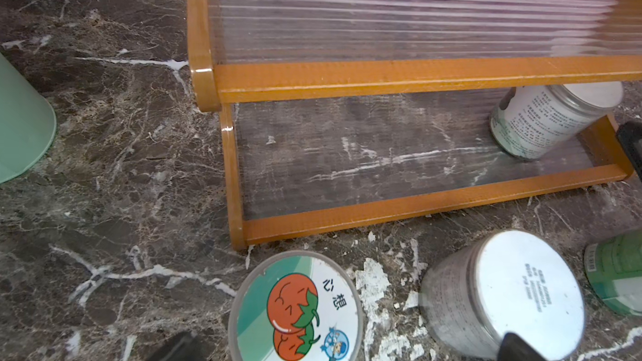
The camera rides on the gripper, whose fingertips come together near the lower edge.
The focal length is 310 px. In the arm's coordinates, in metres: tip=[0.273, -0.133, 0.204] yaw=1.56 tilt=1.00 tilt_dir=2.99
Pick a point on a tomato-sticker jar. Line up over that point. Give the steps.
Tomato-sticker jar: pixel (296, 322)
Where the gripper would land: (309, 354)
Error right in the picture ≈ -0.009 m
Error up in the picture ≈ 0.016 m
Picture right, in the arm's axes = (cos(yaw), sin(yaw)) = (cos(1.56), sin(1.56)) = (0.011, 1.000)
Picture up, in the arm's axes = (-sin(yaw), cos(yaw)) = (-1.000, 0.011)
Move = error right × picture right + error up × picture up = -0.009 × (0.011, 1.000) + 0.016 × (-1.000, 0.011) = (-0.016, -0.009) m
Goal = tip + move = (0.273, -0.133) + (-0.016, -0.009) = (0.257, -0.142) m
Distance to move = √((-0.016)² + (-0.009)²) = 0.018 m
Lined up before the move (within 0.02 m)? 0.018 < 0.02, so yes
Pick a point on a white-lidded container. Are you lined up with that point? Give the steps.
White-lidded container: pixel (503, 286)
Where the gripper would land: (309, 354)
Error right in the picture ≈ 0.131 m
Error up in the picture ≈ 0.038 m
Picture right, in the arm's axes = (cos(yaw), sin(yaw)) = (cos(1.56), sin(1.56)) = (0.011, 1.000)
Picture up, in the arm's axes = (-sin(yaw), cos(yaw)) = (-1.000, 0.011)
Move = error right × picture right + error up × picture up = 0.131 × (0.011, 1.000) + 0.038 × (-1.000, 0.011) = (-0.037, 0.131) m
Goal = tip + move = (0.273, -0.133) + (-0.037, 0.131) = (0.236, -0.002) m
Distance to move = √((-0.037)² + 0.131²) = 0.136 m
Lined up (within 0.02 m)? 0.136 ≥ 0.02, so no
